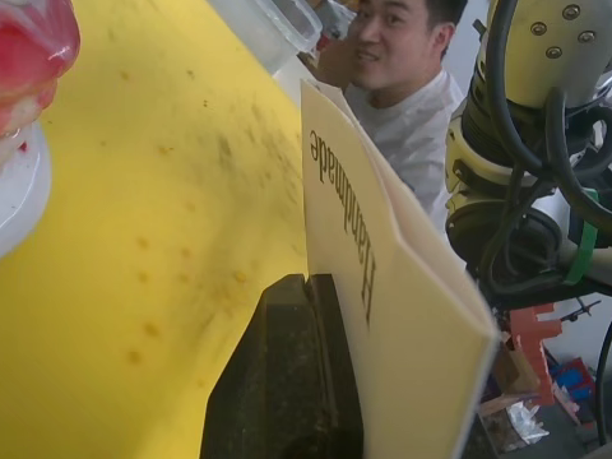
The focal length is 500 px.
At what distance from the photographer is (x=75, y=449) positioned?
0.139 metres

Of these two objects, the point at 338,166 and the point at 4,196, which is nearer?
the point at 338,166

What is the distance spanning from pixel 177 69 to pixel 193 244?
0.483 feet

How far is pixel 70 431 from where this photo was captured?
14.1 cm

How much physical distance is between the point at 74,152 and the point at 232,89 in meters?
0.197

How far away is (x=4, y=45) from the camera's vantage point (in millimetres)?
114

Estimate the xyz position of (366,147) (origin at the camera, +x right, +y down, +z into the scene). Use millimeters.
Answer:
(8, -11, 70)

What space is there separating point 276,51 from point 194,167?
24.4 centimetres

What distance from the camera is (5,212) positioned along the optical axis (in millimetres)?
149

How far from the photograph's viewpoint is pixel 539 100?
0.222 m

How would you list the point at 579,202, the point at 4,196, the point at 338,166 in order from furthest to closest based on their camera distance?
the point at 579,202
the point at 4,196
the point at 338,166

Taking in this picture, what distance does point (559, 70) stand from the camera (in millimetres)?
210

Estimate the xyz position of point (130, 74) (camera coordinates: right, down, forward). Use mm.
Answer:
(-99, -87, 283)

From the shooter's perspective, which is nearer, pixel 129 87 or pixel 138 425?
pixel 138 425

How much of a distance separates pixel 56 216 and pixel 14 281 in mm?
35

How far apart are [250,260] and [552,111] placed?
0.158 m

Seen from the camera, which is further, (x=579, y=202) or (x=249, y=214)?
(x=249, y=214)

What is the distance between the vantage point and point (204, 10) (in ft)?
1.476

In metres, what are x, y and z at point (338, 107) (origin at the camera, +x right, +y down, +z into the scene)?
(0.005, -0.020, 0.087)

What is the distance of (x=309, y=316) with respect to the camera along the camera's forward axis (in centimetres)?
7.1

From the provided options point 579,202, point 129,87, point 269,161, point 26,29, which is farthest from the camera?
point 269,161

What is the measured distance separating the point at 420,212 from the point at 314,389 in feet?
0.083

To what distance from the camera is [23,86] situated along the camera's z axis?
0.121 metres
